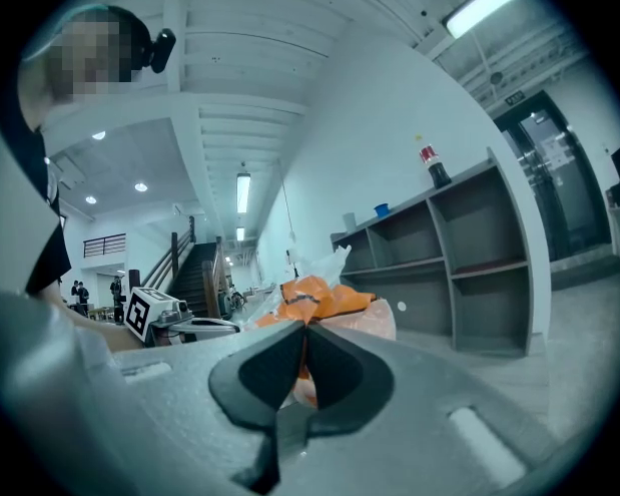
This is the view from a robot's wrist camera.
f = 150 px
Guess how far the pack at [322, 301] is from the lens. Round it. Don't use digits.

twelve centimetres

Which is closer to the camera if you compare point [375, 258] and point [216, 171]?

point [375, 258]

How far is point [297, 130] to point [205, 266]? Round it. Don't use digits.

two hundred thirty-seven centimetres

Compute the depth of point [249, 167] in camera coordinates. Round it. Don't use digits.

two hundred nineteen centimetres

Estimate how far from the lens point [339, 331] is. Round it. Don't use digits.

nine centimetres

Need the closer of point [197, 195] and point [297, 130] to the camera.

point [297, 130]

What depth would a depth sensor at the camera report for point [205, 266]? Round it. Don't use digits.

two hundred sixteen centimetres

Based on this photo, what's the distance between the pack at [322, 301] and point [375, 258]? Round it. Don't use digits.

sixty-three centimetres

